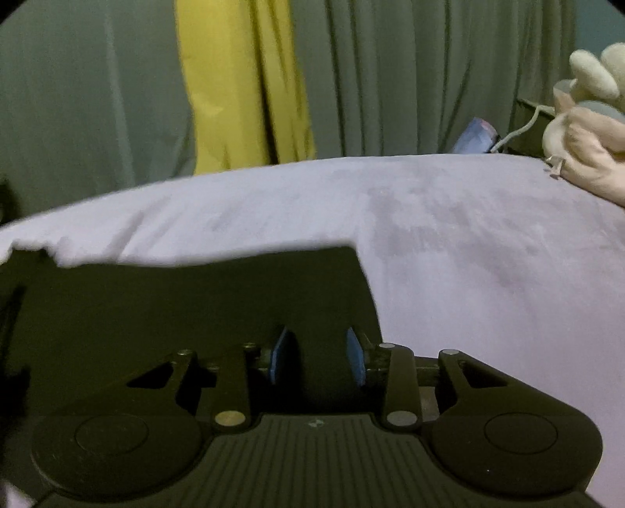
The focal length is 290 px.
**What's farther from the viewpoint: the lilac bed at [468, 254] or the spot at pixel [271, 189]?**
spot at pixel [271, 189]

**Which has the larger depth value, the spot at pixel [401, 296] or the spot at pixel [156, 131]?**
spot at pixel [156, 131]

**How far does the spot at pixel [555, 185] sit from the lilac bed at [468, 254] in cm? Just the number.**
27.0

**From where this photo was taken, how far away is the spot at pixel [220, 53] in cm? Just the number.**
64.2

